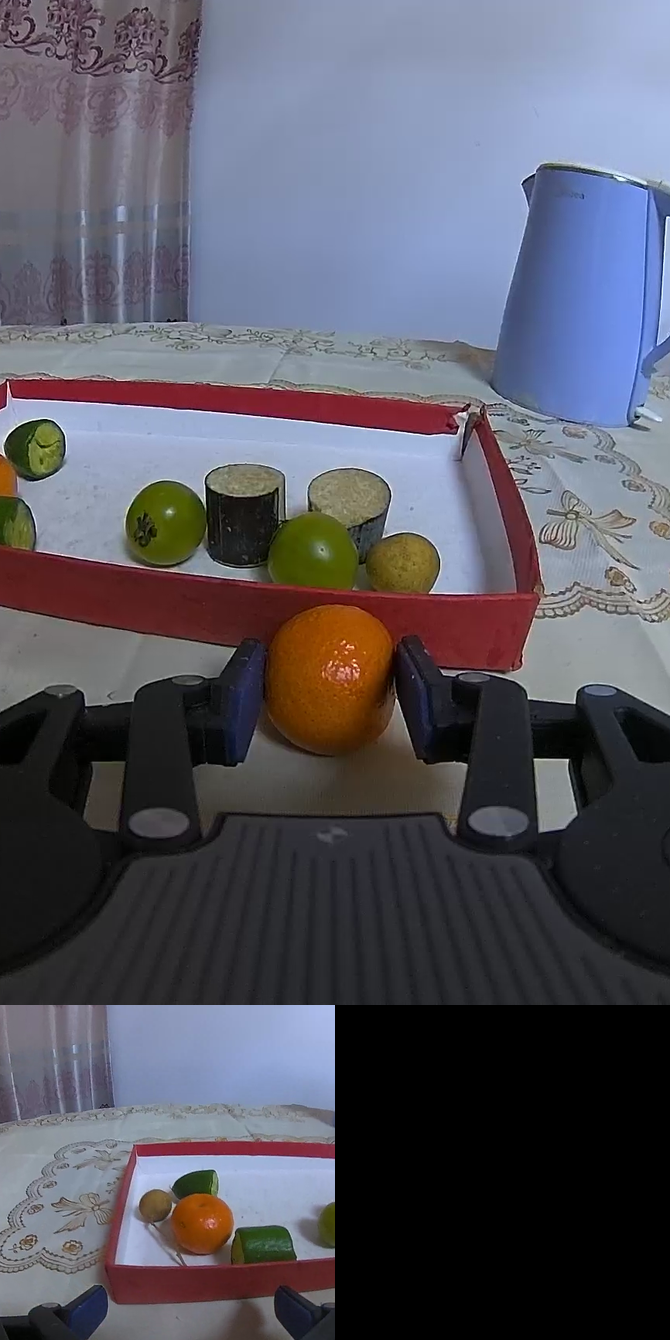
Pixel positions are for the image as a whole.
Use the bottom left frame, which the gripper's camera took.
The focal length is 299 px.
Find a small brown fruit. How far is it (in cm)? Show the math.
Location: (155, 1205)
Edges: (150, 1223), (160, 1189)
Apparent span = sqrt((160 - 150)**2 + (1223 - 1189)**2) = 35 px
Actual span ~ 2.9 cm
Distance = focal length * actual span / apparent span = 299 * 2.9 / 35 = 24.8 cm
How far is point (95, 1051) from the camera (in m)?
1.133
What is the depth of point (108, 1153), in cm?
38.0
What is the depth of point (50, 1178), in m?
0.324
